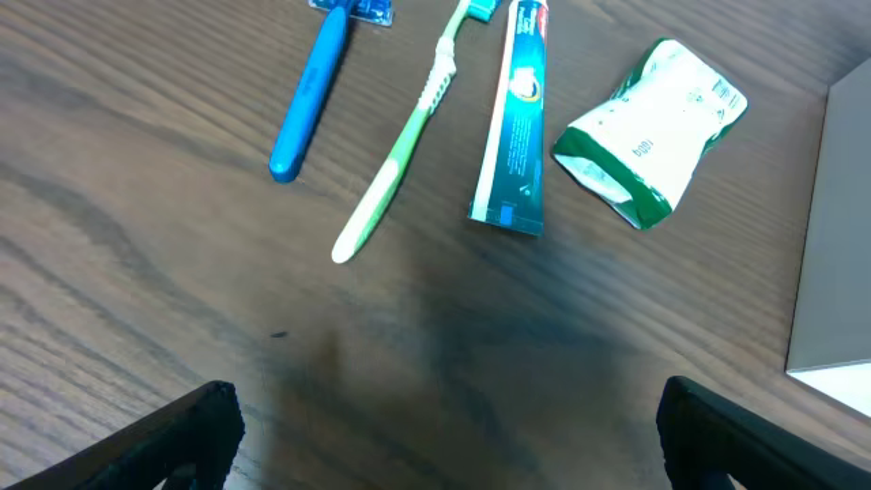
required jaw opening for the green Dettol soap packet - 4.6 cm
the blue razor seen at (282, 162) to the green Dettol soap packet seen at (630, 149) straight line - 14.5 cm
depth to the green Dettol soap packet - 18.3 cm
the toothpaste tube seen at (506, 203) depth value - 19.1 cm
